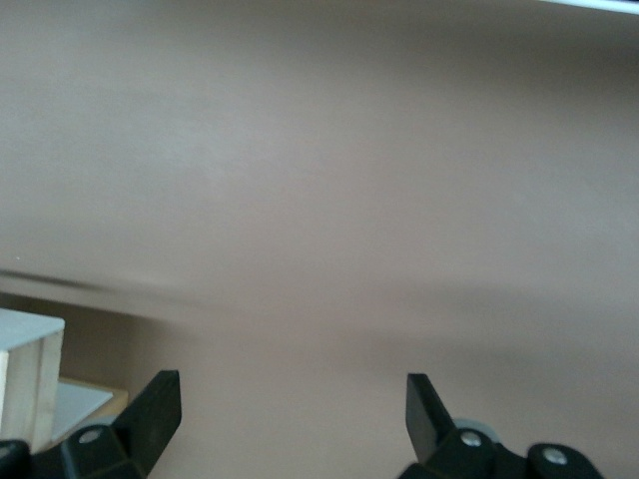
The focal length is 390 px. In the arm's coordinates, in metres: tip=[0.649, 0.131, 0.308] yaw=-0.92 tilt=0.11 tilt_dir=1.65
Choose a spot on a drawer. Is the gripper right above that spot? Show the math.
Drawer: at (29, 374)
Going straight down, the gripper lands at: (333, 275)
Gap right in the picture ≈ -0.268 m
Gap up in the picture ≈ -0.070 m
Picture right, in the arm's axes = (cos(yaw), sin(yaw)) = (cos(-0.92), sin(-0.92)) = (0.606, -0.796)
Picture up, in the arm's axes = (-sin(yaw), cos(yaw)) = (0.796, 0.606)
Move = gap right * picture right + gap up * picture up = -0.268 * (0.606, -0.796) + (-0.070) * (0.796, 0.606) = (-0.218, 0.171) m
New position = tip + move = (0.649, 0.131) + (-0.218, 0.171) = (0.431, 0.302) m
Distance to move = sqrt((-0.218)^2 + 0.171^2) = 0.277 m
Lined up (within 0.02 m)? 0.277 >= 0.02, so no
